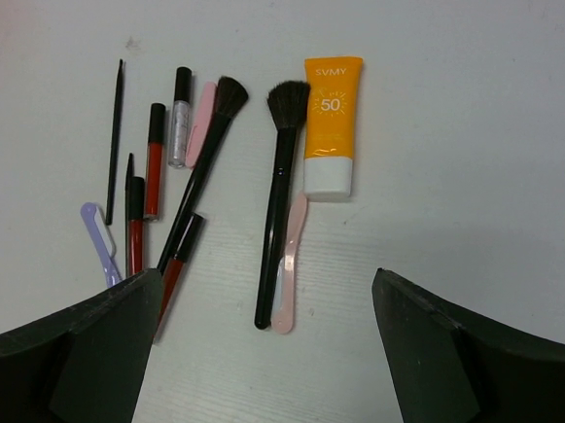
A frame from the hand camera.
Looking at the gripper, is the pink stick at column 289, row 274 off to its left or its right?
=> I'd say right.
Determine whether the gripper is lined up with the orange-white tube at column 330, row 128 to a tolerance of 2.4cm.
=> no
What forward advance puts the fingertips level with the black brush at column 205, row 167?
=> About 15.2cm.
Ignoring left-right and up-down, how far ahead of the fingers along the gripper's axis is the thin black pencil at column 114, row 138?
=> Around 19.8cm to go.
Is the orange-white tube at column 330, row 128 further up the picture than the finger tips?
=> Yes.
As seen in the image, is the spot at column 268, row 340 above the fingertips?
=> No.
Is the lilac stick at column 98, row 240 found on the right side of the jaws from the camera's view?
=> no
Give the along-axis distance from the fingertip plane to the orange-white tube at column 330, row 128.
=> Estimated 15.1cm.
